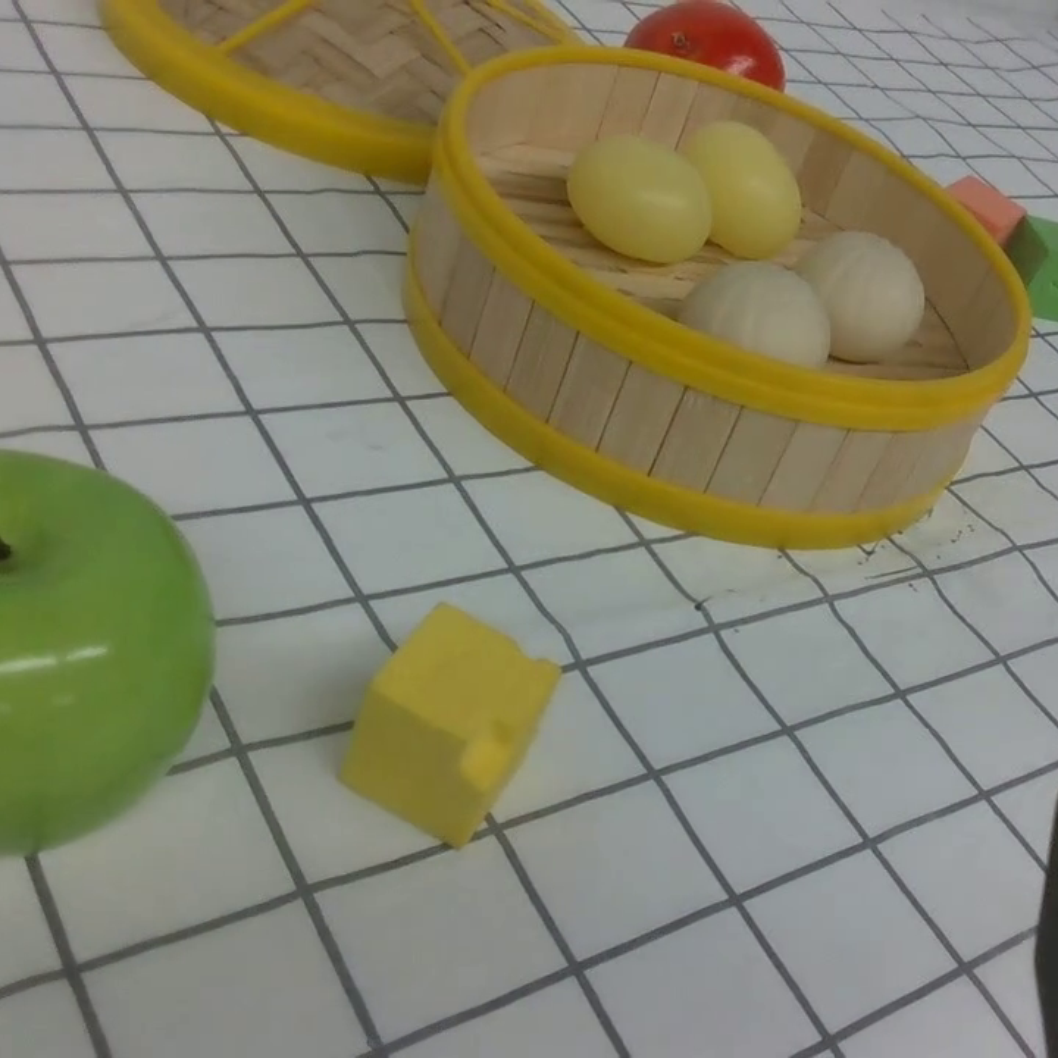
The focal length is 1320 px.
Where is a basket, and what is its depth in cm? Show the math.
Pixel: (764, 453)
Opposite edges: (426, 193), (984, 412)
Apparent size = sqrt((984 - 426)**2 + (412 - 193)**2) = 599 px
Actual size ~ 19.5 cm
Depth = focal length * actual size / apparent size = 1320 * 19.5 / 599 = 43.0 cm
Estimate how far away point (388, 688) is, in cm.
29.3
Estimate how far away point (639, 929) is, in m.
0.311
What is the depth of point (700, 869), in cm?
32.9
